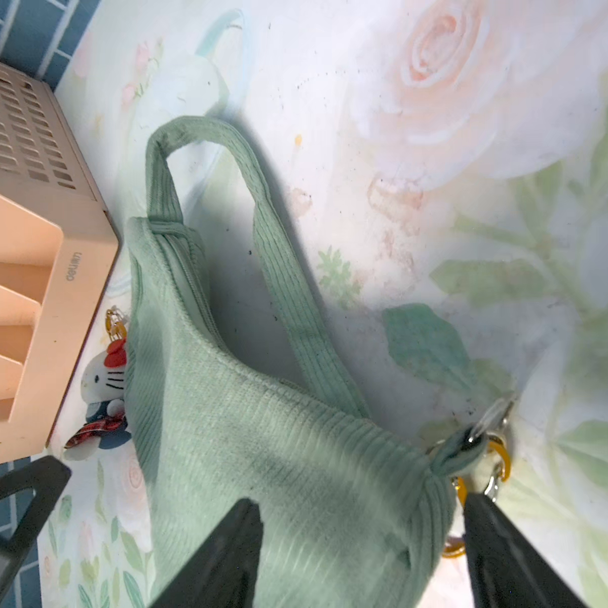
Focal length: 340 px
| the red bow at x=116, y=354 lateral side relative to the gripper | left |
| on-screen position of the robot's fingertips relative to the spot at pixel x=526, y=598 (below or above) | above |
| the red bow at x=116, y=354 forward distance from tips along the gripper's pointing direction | 17 cm |
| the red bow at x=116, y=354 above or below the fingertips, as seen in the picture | above |
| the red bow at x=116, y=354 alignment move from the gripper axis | left 20 cm, then down 6 cm |
